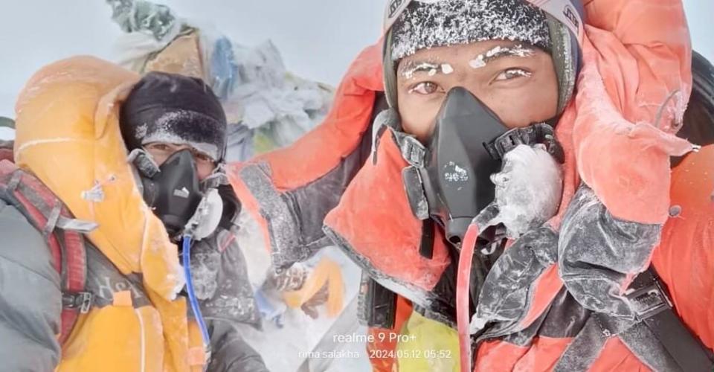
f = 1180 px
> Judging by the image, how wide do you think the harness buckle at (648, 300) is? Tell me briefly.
Somewhere near 0.04 m.
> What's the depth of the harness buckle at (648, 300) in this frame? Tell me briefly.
Approximately 1.22 m.
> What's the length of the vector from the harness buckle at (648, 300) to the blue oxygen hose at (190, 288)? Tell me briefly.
Straight line: 0.60 m.
